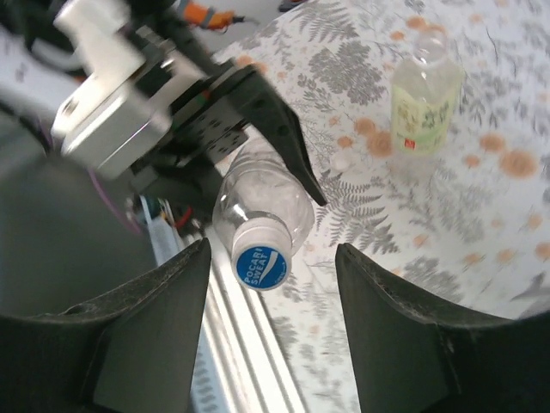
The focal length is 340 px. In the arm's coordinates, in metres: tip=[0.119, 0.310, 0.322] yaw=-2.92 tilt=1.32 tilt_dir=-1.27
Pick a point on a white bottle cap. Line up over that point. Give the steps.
White bottle cap: at (262, 262)
Spot straight below the gripper: (279, 255)
Offset right in the picture ≈ -0.009 m
Offset up in the picture ≈ -0.002 m
Picture right, in the arm's axes = (cos(yaw), sin(yaw)) = (cos(-2.92), sin(-2.92)) = (-0.976, -0.220)
Picture up, in the arm's axes = (-sin(yaw), cos(yaw)) = (0.220, -0.976)
Move = offset right × picture right + offset up × picture up = -0.009 × (-0.976, -0.220) + (-0.002) × (0.220, -0.976) = (0.008, 0.004) m
Goal = tip + move = (0.119, 0.310) + (0.008, 0.004) = (0.127, 0.314) m
Length of the move = √(0.008² + 0.004²) = 0.009 m
Lined up before the move (within 0.02 m)? 0.009 < 0.02, so yes
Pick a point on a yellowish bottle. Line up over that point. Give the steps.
Yellowish bottle: at (425, 99)
Spot straight below the gripper: (279, 255)
Offset right in the picture ≈ 0.108 m
Offset up in the picture ≈ 0.179 m
Picture right, in the arm's axes = (cos(yaw), sin(yaw)) = (cos(-2.92), sin(-2.92)) = (-0.976, -0.220)
Picture up, in the arm's axes = (-sin(yaw), cos(yaw)) = (0.220, -0.976)
Move = offset right × picture right + offset up × picture up = 0.108 × (-0.976, -0.220) + 0.179 × (0.220, -0.976) = (-0.066, -0.198) m
Goal = tip + move = (0.119, 0.310) + (-0.066, -0.198) = (0.053, 0.112) m
Length of the move = √((-0.066)² + (-0.198)²) = 0.209 m
Lined up before the move (within 0.02 m)? 0.209 ≥ 0.02, so no
